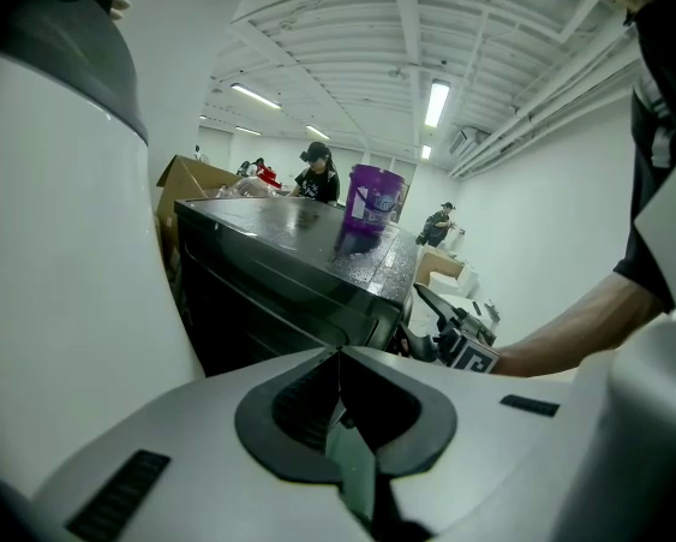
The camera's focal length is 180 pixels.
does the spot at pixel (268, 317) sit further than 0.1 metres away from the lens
Yes
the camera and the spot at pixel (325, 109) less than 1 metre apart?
No
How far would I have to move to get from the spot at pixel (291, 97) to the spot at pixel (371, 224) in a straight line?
Straight line: 4.38 metres.
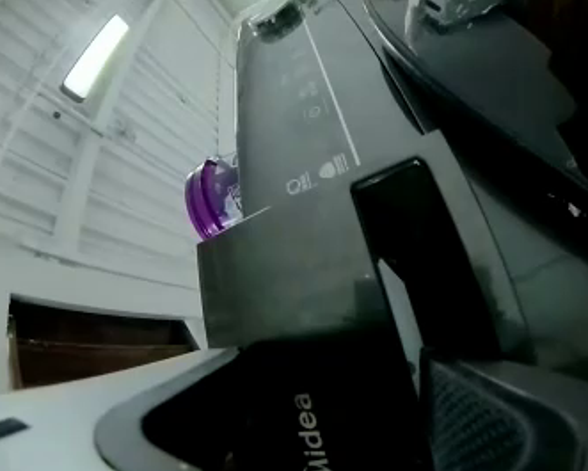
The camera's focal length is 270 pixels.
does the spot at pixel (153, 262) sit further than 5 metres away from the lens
No
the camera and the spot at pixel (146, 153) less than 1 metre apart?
No
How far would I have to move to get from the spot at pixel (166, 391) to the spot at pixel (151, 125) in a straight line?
Straight line: 3.12 metres.
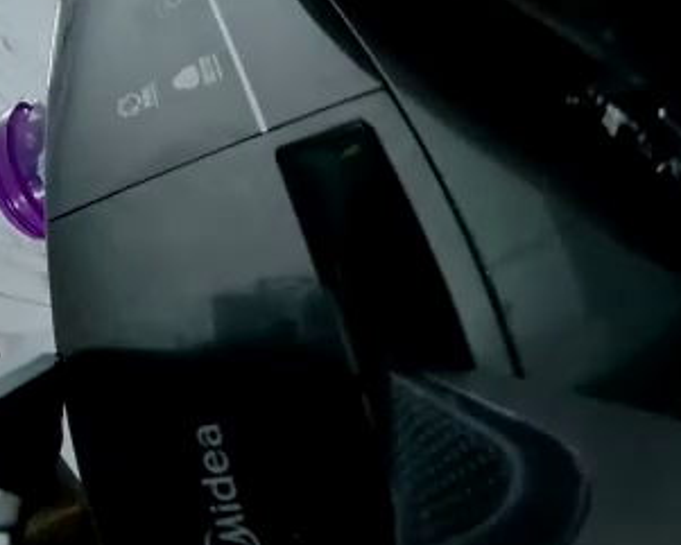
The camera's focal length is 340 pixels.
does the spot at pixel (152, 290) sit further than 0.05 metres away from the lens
Yes
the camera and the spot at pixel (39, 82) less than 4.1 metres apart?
Yes
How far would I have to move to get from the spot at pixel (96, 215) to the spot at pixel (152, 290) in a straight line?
Straight line: 0.04 metres.
